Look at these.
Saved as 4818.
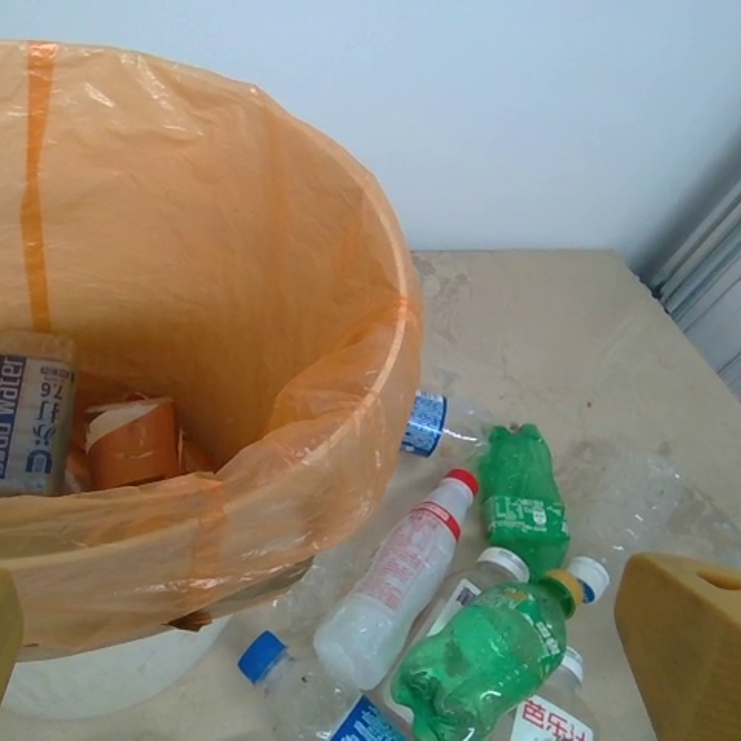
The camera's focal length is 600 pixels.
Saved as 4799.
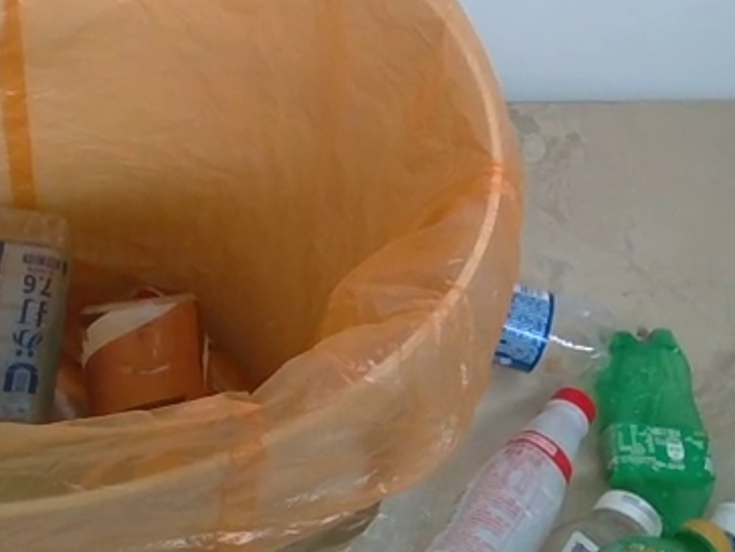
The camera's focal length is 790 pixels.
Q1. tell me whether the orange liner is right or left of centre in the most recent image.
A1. left

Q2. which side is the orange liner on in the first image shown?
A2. left

